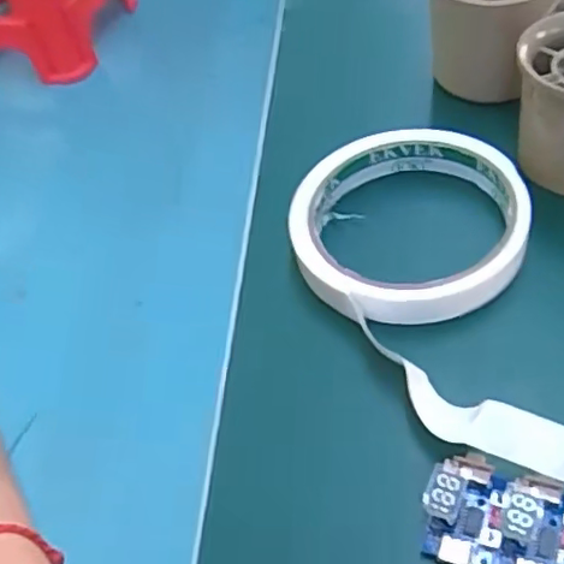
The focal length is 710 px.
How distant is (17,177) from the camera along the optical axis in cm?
190.8

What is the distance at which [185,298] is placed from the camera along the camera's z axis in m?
2.00

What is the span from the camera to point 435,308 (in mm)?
250

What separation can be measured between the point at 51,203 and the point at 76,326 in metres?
0.35

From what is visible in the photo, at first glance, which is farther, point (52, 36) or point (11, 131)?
point (11, 131)

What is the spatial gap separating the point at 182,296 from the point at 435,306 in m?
1.77

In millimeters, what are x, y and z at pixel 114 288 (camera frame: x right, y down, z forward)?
(-448, 19, 2025)

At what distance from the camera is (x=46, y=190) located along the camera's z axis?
74.95 inches

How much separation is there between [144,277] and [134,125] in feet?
1.50

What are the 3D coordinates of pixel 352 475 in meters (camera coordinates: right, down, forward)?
(0.024, 0.064, 0.232)

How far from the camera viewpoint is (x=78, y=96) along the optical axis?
1.68 metres

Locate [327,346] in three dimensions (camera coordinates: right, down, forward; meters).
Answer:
(0.017, 0.025, 0.266)

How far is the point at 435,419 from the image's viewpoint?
221 mm

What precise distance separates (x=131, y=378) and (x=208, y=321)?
11.05 inches

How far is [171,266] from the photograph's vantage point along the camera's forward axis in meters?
1.97

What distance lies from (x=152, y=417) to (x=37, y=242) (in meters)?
0.57

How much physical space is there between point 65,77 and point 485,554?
5.171ft

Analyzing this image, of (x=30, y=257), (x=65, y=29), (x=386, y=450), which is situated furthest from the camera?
(x=30, y=257)

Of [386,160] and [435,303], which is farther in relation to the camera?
[386,160]

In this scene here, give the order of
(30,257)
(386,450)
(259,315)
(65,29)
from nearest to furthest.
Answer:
(386,450)
(259,315)
(65,29)
(30,257)

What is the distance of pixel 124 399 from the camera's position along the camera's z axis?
6.764 feet

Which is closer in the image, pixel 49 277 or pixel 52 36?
pixel 52 36

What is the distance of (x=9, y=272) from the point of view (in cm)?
206.3
